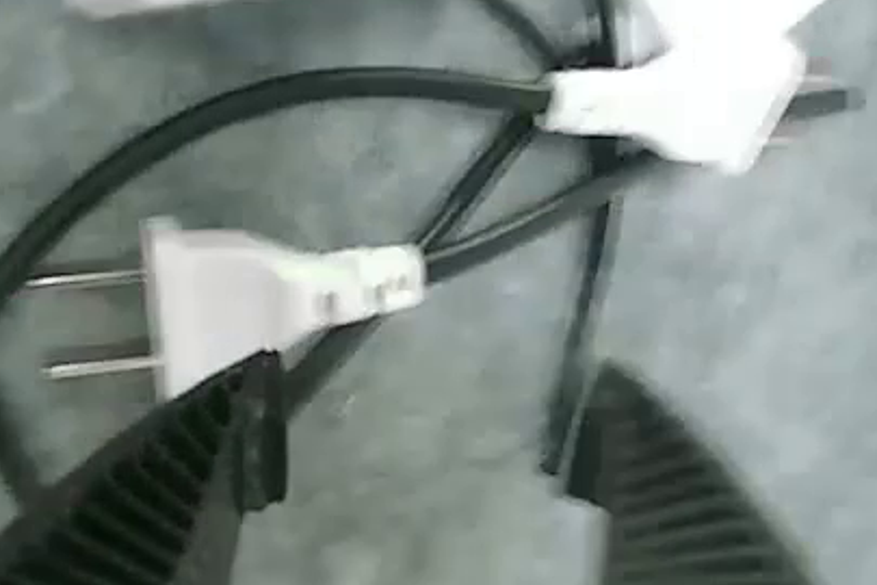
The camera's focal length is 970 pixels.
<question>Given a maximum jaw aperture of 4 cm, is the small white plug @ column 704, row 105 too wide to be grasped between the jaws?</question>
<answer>nope</answer>
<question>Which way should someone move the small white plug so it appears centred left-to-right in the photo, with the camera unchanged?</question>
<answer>left</answer>
